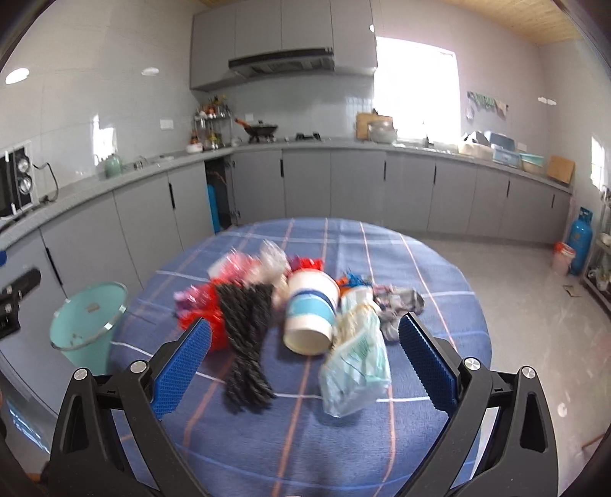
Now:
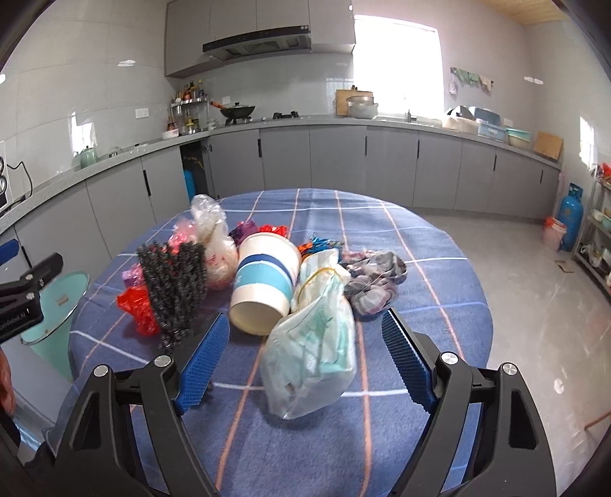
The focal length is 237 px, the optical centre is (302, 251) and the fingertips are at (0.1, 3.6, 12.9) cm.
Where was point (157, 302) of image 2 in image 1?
[234, 329]
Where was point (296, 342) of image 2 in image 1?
[345, 361]
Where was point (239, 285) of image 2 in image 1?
[292, 314]
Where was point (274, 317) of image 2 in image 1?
[323, 341]
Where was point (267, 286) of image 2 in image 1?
[317, 317]
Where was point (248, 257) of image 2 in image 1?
[299, 291]
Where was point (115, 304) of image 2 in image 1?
[173, 323]
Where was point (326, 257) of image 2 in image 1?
[363, 295]
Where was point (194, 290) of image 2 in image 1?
[267, 322]
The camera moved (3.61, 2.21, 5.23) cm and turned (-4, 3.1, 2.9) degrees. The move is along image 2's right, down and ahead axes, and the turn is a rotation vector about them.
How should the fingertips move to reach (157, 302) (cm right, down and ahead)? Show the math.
In image 1: (234, 329)
Lens distortion: too large to triangulate
Depth ≈ 14.3 cm
Right of the camera ≈ -10.3 cm
Down from the camera ≈ 3.6 cm
Offset = (right, down, depth) − fingertips = (-10.3, 3.6, 14.3) − (0.1, 3.6, 12.9) = (-10.4, 0.0, 1.4) cm
Would closing now pinch that exact spot? no
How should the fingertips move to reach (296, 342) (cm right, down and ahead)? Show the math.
In image 1: (345, 361)
Lens distortion: too large to triangulate
Depth ≈ 12.7 cm
Right of the camera ≈ -0.3 cm
Down from the camera ≈ 5.1 cm
Offset = (right, down, depth) − fingertips = (-0.3, 5.1, 12.7) − (0.1, 3.6, 12.9) = (-0.4, 1.5, -0.2) cm
Would closing now pinch that exact spot? maybe
